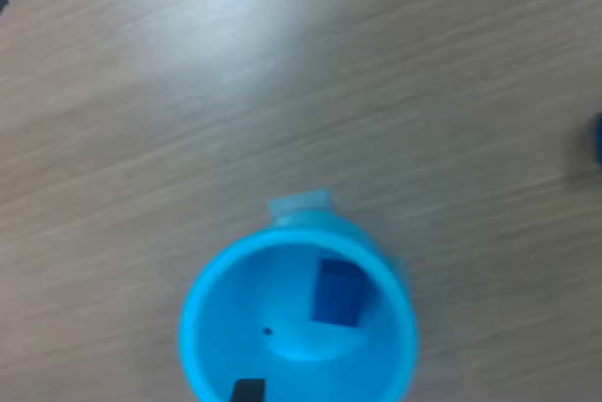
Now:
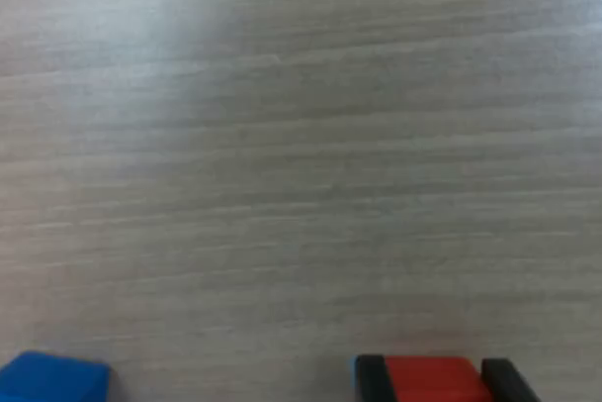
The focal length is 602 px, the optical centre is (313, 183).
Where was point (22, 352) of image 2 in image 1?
[596, 114]
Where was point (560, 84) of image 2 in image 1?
out of view
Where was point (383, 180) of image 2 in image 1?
out of view
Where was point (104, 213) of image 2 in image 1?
out of view
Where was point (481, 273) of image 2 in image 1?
out of view
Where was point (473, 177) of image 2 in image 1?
out of view
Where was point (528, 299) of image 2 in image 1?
out of view
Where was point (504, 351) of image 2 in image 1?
out of view
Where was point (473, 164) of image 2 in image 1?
out of view
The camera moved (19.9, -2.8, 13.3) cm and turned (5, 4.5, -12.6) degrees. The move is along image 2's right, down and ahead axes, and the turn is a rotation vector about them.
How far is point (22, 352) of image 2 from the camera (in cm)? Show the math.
Match in image 1: (596, 114)
Lens distortion: small
With the camera's turn undone = (596, 114) rotated by (-5, -4.5, 12.6) degrees = (542, 224)
Parallax in x = 542 - 22 = 520 px
Pixels from centre = 542 - 313 = 229 px
Depth = (focal length * move right - pixels from centre * move ahead) / parallax = (602 * 19.9 - 229 * 13.3) / 520 = (11979.8 - 3045.7) / 520 = 8934.1 / 520 = 17.2 cm
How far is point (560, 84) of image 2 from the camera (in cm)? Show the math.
Match in image 1: out of view, so can't triangulate
Depth ≈ 16.6 cm
